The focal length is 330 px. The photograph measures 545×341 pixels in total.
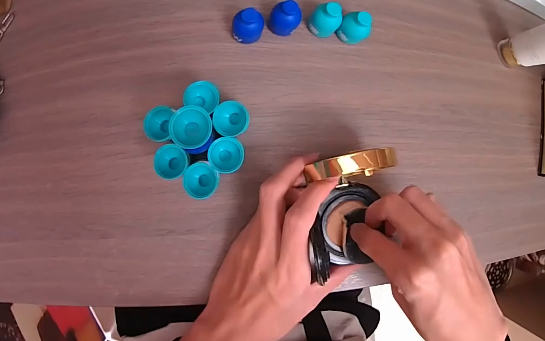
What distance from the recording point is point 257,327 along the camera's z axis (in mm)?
240

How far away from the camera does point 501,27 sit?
30.8 cm

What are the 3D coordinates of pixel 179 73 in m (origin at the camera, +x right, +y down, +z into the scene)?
(-0.080, -0.085, 0.271)

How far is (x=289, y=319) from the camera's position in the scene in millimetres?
248

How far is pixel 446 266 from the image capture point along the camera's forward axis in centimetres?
18.6

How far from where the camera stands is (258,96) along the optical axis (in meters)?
0.281

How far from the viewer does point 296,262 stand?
22.1 centimetres

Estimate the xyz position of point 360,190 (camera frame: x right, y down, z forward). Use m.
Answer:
(0.076, 0.017, 0.280)

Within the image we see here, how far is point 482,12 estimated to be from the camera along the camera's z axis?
1.002 ft

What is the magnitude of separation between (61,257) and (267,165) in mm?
214

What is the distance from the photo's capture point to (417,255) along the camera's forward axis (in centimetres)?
19.8

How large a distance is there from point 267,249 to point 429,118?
0.683ft

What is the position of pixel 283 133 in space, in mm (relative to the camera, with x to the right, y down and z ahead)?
(9, -32, 283)

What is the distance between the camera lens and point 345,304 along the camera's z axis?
1.375 ft
